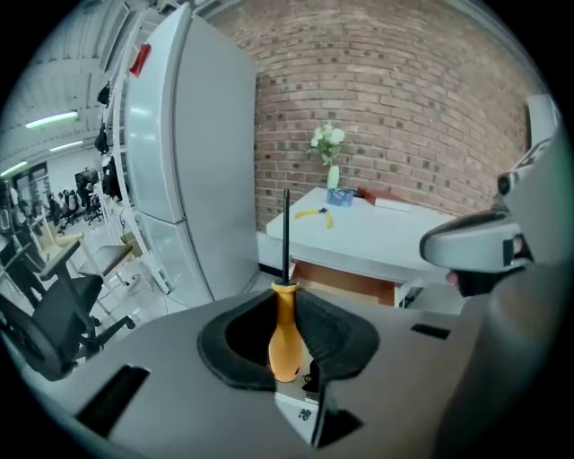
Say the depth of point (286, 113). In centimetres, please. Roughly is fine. 65 cm
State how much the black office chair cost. I can't tell the chair's price from the photo.
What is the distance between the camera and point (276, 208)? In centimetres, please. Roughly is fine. 91 cm
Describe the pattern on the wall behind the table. Rows of bricks
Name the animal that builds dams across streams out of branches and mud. The beaver
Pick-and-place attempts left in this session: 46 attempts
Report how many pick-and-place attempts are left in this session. There are 46 pick-and-place attempts left in this session.
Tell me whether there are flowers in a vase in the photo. Yes, there are.
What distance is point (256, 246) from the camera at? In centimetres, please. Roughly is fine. 103 cm
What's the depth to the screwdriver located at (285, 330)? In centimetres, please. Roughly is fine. 10 cm
